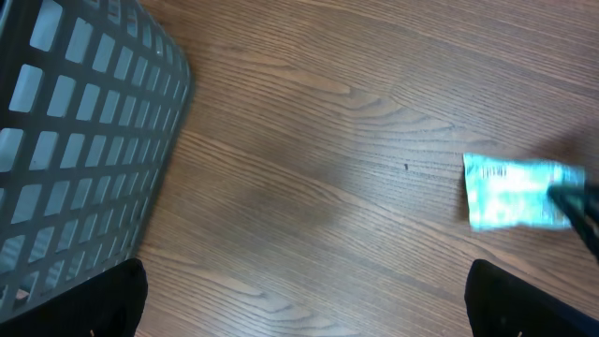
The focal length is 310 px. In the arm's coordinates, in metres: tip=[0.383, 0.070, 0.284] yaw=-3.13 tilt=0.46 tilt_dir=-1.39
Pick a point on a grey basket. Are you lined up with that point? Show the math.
Grey basket: pixel (96, 80)
Spot straight below the gripper: (319, 195)
Offset right in the image ≈ -0.158 m
Offset up in the image ≈ 0.095 m
Image right, in the arm's axes = (cos(yaw), sin(yaw)) = (cos(-3.13), sin(-3.13)) = (-1.000, -0.012)
Image up, in the arm's axes = (-sin(yaw), cos(yaw)) = (0.012, -1.000)
Move = offset right × image right + offset up × image up = -0.158 × (-1.000, -0.012) + 0.095 × (0.012, -1.000) = (0.159, -0.093) m
New position = tip + move = (0.383, 0.070) + (0.159, -0.093) = (0.542, -0.023) m
Length of the move = √(0.159² + (-0.093)²) = 0.184 m
Lined up (within 0.02 m)? 0.184 ≥ 0.02, so no
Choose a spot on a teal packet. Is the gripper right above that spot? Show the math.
Teal packet: pixel (508, 183)
Spot straight below the gripper: (319, 195)
Offset right in the image ≈ 0.212 m
Offset up in the image ≈ 0.019 m
Image right, in the arm's axes = (cos(yaw), sin(yaw)) = (cos(-3.13), sin(-3.13)) = (-1.000, -0.012)
Image up, in the arm's axes = (-sin(yaw), cos(yaw)) = (0.012, -1.000)
Move = offset right × image right + offset up × image up = 0.212 × (-1.000, -0.012) + 0.019 × (0.012, -1.000) = (-0.212, -0.022) m
New position = tip + move = (0.383, 0.070) + (-0.212, -0.022) = (0.171, 0.048) m
Length of the move = √((-0.212)² + (-0.022)²) = 0.213 m
Lined up (within 0.02 m)? 0.213 ≥ 0.02, so no
